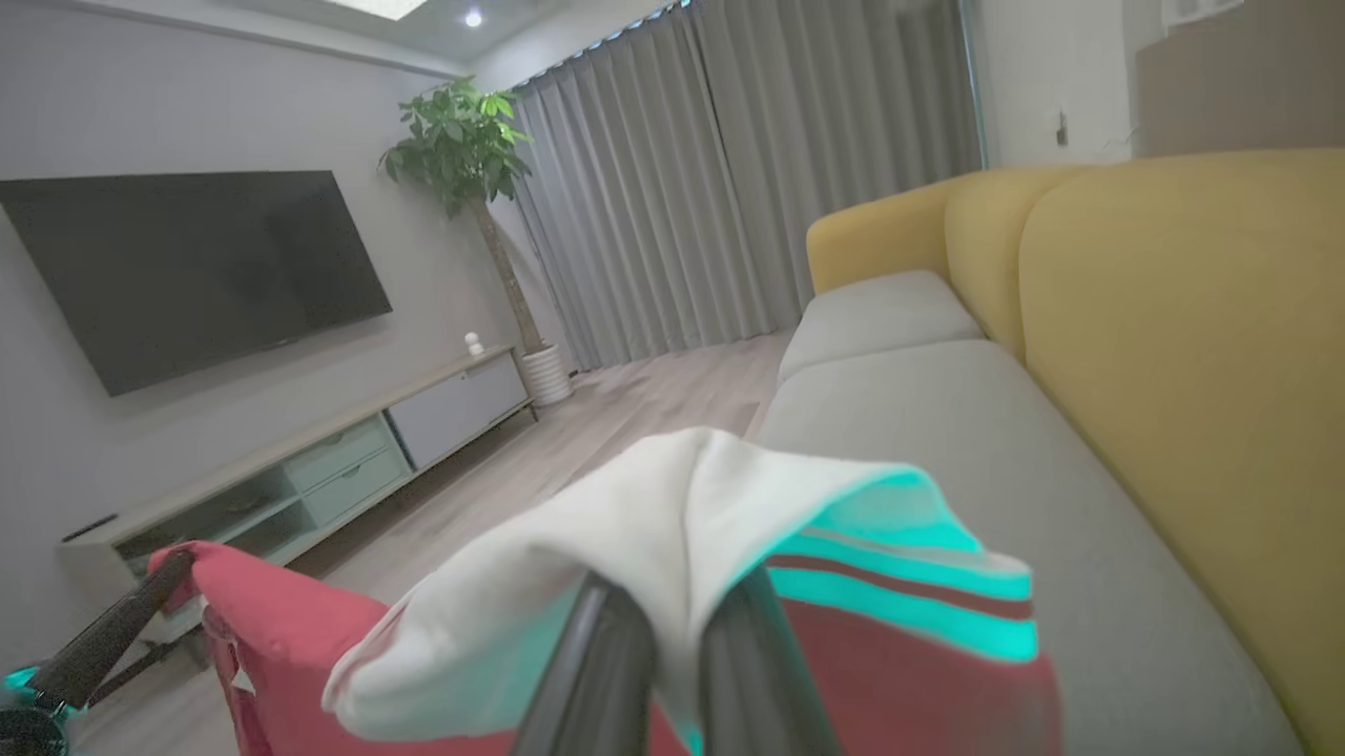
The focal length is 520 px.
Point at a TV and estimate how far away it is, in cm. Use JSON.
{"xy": [188, 273], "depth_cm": 185.9}
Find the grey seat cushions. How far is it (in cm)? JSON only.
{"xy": [945, 440], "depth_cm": 82.9}
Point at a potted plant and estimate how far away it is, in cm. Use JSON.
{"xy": [461, 147], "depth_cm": 292.0}
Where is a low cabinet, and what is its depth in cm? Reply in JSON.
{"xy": [314, 471], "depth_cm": 195.7}
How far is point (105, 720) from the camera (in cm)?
143.1
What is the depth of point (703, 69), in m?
3.160
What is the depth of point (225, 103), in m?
2.104
